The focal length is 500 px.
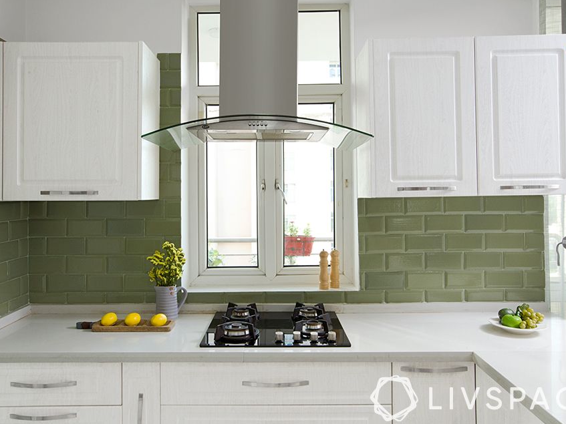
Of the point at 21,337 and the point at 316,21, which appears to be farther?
the point at 316,21

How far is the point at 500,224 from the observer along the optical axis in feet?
8.59

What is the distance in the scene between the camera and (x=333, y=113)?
2819 mm

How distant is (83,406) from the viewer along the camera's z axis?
6.49 feet

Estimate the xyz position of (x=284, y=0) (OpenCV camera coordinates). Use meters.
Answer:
(0.01, -0.87, 2.05)

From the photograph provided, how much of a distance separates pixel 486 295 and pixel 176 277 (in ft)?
5.27

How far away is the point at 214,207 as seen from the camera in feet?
9.40

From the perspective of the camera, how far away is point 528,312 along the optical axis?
2244mm

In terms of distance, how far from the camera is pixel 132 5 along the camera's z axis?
2.60 meters

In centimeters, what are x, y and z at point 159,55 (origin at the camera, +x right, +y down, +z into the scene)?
(-65, -82, 259)

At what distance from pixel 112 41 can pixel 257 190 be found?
1.11m

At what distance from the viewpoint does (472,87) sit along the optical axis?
7.43 feet

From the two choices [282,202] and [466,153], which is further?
[282,202]

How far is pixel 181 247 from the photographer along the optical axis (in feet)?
8.56

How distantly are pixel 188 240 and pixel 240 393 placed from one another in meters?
1.03

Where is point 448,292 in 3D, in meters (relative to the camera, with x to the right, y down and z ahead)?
(0.86, 0.42, 2.62)

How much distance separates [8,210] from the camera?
235 centimetres

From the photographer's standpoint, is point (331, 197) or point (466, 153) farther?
point (331, 197)

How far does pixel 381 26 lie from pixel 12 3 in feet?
6.14

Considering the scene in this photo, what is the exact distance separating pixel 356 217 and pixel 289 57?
0.98m

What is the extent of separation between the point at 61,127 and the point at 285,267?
138cm
